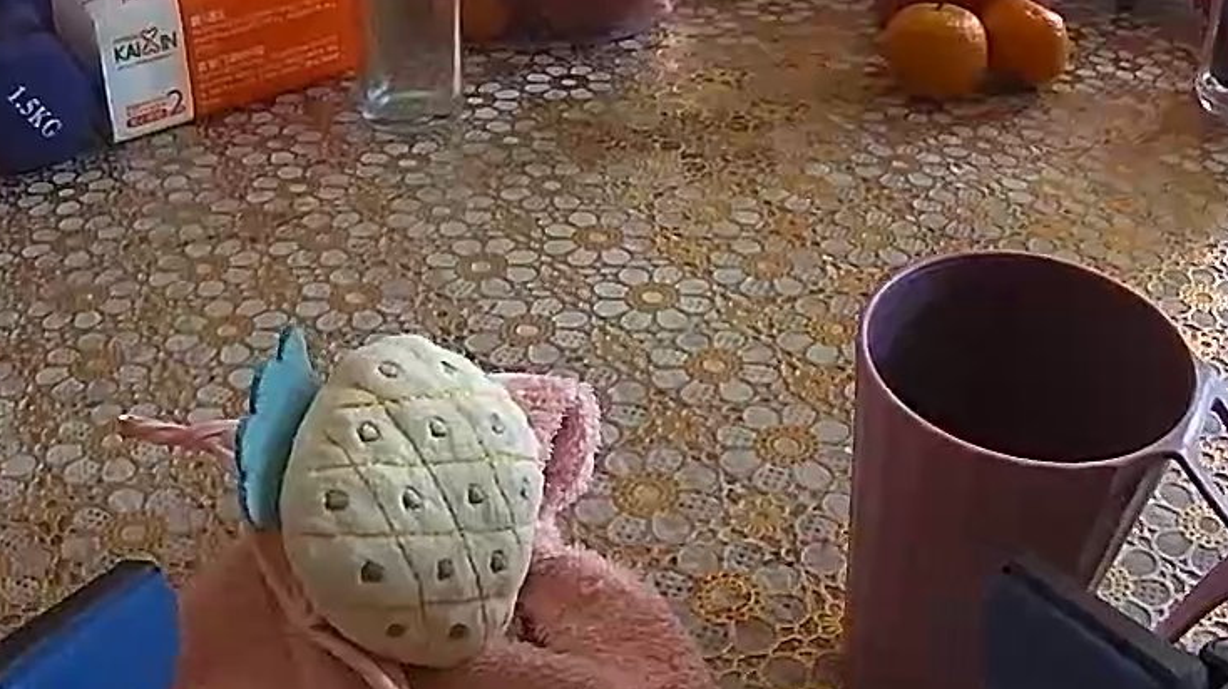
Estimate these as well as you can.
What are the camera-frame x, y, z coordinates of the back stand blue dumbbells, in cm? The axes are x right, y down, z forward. [-24.7, -7.7, 52.2]
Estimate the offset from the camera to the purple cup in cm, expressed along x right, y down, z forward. [8.3, 4.0, 22.8]
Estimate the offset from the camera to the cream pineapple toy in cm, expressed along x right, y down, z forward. [-3.9, 4.9, 27.1]
